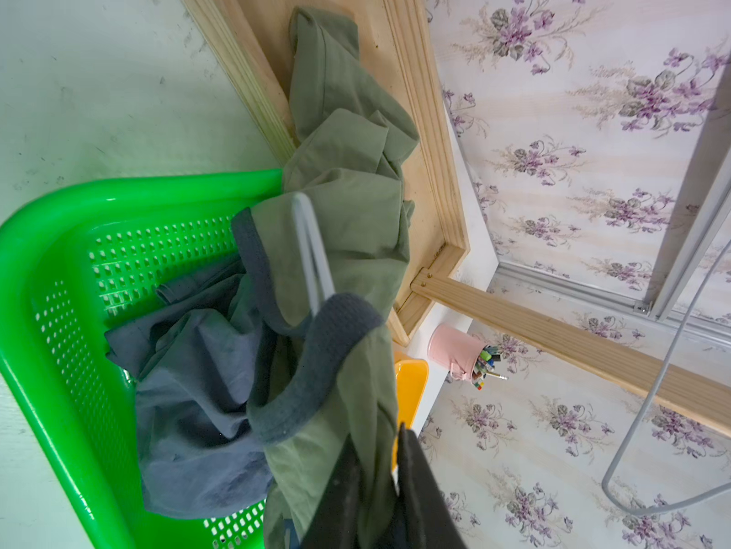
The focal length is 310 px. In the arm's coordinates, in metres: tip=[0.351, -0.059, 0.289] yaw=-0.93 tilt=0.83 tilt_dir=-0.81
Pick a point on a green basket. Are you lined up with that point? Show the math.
Green basket: at (75, 264)
Spot straight below the gripper: (149, 249)
Offset right in the picture ≈ -0.048 m
Offset up in the picture ≈ 0.001 m
Picture right, in the arm's axes = (cos(yaw), sin(yaw)) = (cos(-0.93), sin(-0.93)) = (0.598, -0.802)
Picture up, in the arm's axes = (-sin(yaw), cos(yaw)) = (0.802, 0.598)
Move = offset right · picture right + offset up · picture up = -0.048 · (0.598, -0.802) + 0.001 · (0.802, 0.598) = (-0.028, 0.039) m
New position = tip + move = (0.351, -0.059) + (-0.028, 0.039) = (0.323, -0.020) m
Distance to move = √((-0.028)² + 0.039²) = 0.048 m
Lined up (within 0.02 m)? 0.048 ≥ 0.02, so no
